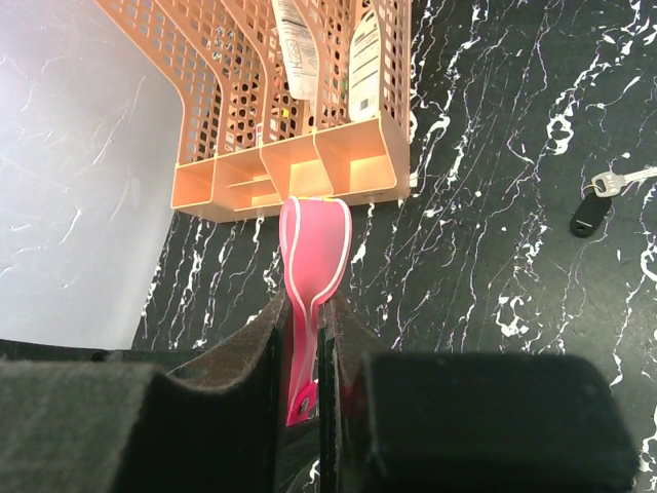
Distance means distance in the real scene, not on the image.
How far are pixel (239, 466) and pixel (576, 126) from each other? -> 460 mm
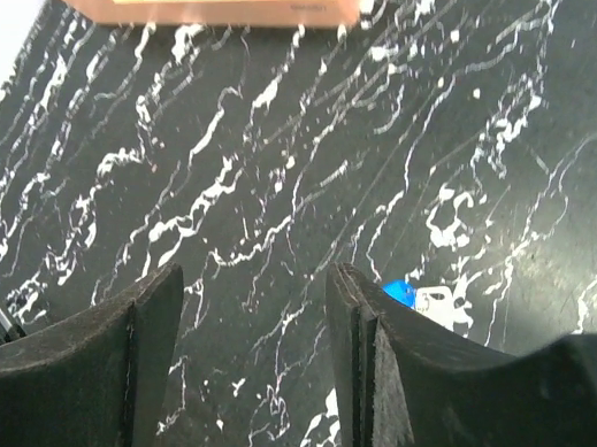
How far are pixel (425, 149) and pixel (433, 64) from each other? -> 65 mm
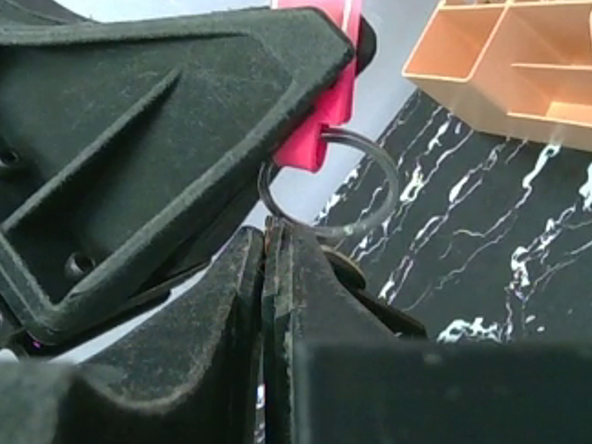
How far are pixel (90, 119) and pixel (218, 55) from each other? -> 32 mm
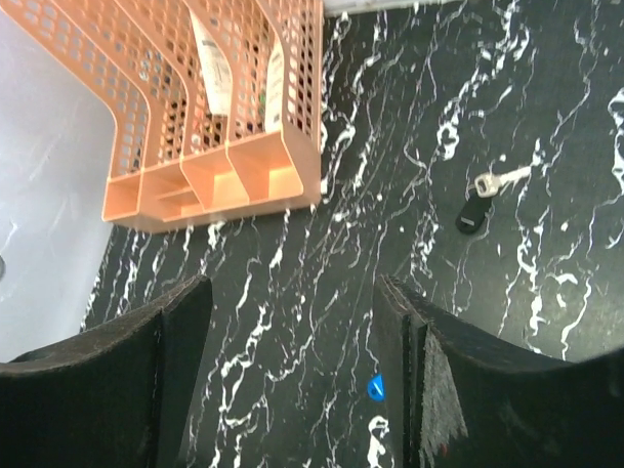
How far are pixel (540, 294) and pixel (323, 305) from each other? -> 228 mm
